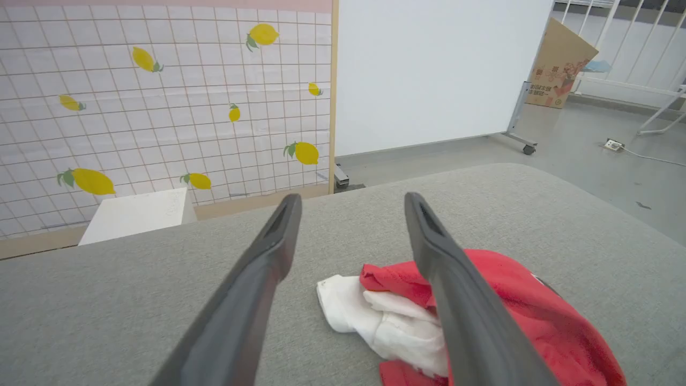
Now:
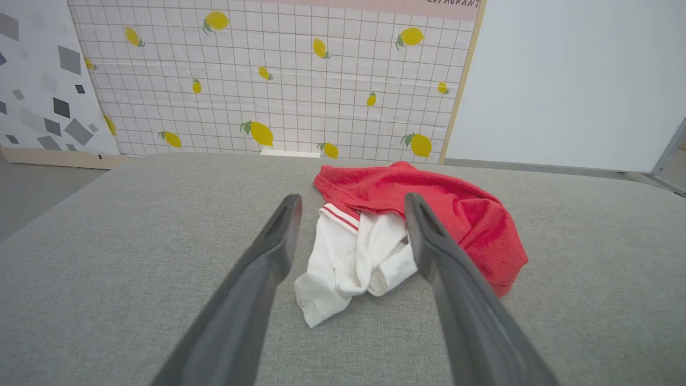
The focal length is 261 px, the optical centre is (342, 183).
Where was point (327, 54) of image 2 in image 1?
[157, 67]
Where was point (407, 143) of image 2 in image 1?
[291, 154]
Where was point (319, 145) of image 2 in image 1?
[182, 177]
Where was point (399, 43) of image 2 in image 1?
[250, 43]
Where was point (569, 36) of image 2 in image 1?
[423, 21]
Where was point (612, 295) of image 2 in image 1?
hidden
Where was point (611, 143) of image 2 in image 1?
[472, 114]
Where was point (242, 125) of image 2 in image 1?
[60, 177]
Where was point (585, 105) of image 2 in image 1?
[447, 85]
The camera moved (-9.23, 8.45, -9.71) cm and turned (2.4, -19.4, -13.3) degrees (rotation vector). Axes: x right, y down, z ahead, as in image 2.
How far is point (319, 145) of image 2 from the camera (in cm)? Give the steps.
In image 1: (182, 177)
Lens distortion: small
Corrected for the turn = (182, 177) rotated by (-2.4, 19.4, 13.3) degrees = (289, 166)
Disparity in x = 289 - 319 = -30 px
Pixels from centre = 289 - 342 = -53 px
Depth = (focal length * move right - pixels from centre * move ahead) / disparity = (261 * (-9.23) - (-53) * (-9.71)) / (-30) = (-2409.03 - 514.63) / (-30) = -2923.66 / (-30) = 97.5 cm
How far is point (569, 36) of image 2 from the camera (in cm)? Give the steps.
In image 1: (423, 21)
Lens distortion: too large to triangulate
Depth by eye: about 92.8 cm
